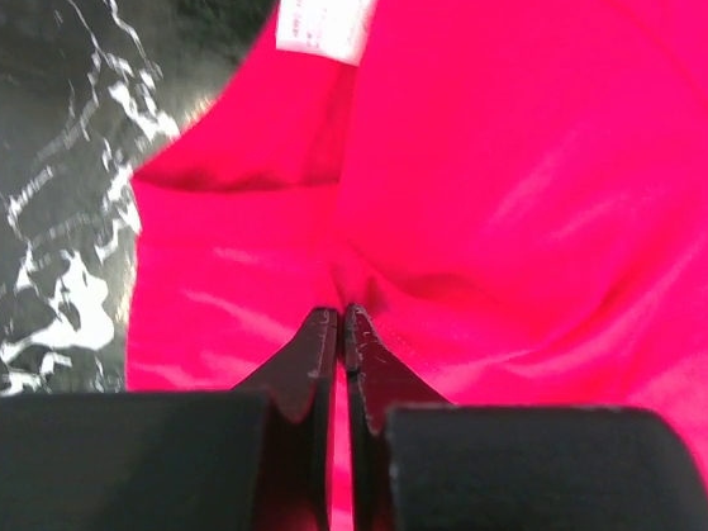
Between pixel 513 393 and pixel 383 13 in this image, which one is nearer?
pixel 383 13

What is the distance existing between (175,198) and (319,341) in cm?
8.4

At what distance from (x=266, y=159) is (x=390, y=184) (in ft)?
0.14

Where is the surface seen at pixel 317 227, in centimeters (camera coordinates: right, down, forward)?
(-1.2, -1.2, 15.9)

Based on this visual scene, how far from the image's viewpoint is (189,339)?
0.18m

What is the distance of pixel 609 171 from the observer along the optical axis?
0.486 ft

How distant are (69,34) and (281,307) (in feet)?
0.37

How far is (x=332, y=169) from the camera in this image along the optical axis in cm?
16.0

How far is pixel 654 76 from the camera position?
142mm

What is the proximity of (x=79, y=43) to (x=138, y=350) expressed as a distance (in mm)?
108

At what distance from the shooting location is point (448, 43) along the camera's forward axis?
0.14 metres

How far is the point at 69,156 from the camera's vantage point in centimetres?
17.1

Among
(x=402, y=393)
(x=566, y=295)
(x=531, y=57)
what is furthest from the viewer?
(x=566, y=295)

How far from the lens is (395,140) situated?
0.481 ft

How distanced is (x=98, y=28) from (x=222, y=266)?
0.09 m

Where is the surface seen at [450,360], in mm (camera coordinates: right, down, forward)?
(31, 31, 162)

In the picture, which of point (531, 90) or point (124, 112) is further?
point (124, 112)

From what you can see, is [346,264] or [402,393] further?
[346,264]

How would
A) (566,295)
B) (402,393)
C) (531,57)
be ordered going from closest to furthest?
(402,393) → (531,57) → (566,295)

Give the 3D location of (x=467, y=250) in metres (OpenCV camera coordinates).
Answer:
(0.035, -0.005, 0.153)

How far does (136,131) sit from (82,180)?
0.090ft

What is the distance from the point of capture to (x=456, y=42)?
5.47 inches

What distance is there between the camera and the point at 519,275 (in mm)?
156
